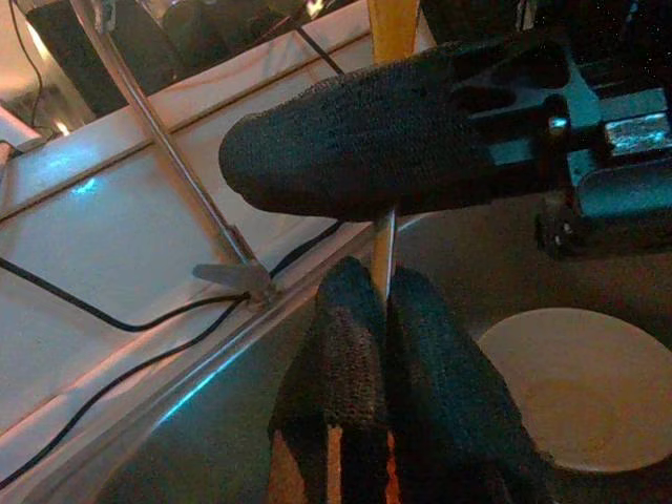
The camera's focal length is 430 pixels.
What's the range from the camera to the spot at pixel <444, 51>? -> The spot at pixel <444, 51> sits about 8.4 cm away.
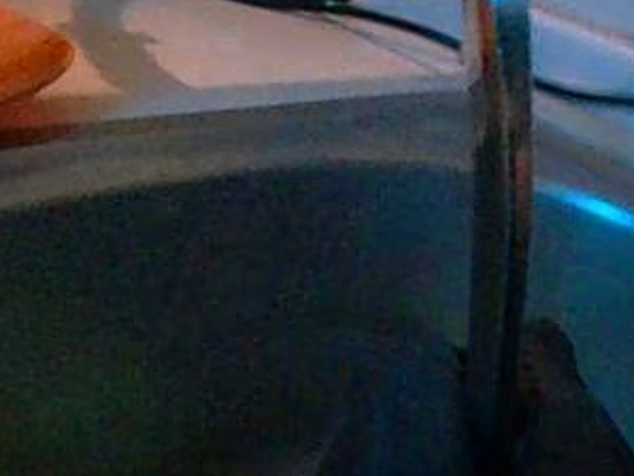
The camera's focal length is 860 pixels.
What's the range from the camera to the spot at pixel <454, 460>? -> The spot at pixel <454, 460> sits about 6.9 cm away.
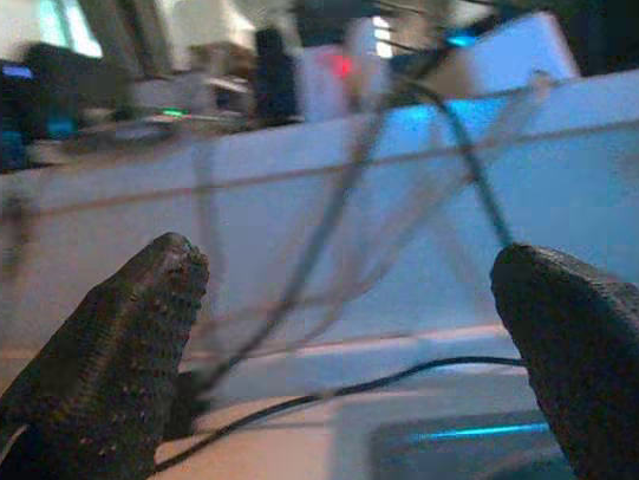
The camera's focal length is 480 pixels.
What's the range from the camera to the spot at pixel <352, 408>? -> The spot at pixel <352, 408> sits about 39.5 cm away.
